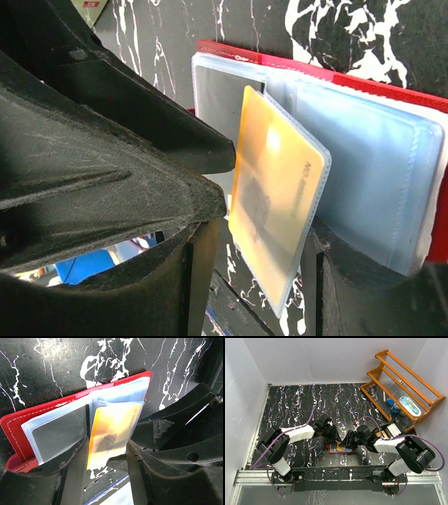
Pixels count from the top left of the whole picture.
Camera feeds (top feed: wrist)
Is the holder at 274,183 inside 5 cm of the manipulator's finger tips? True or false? true
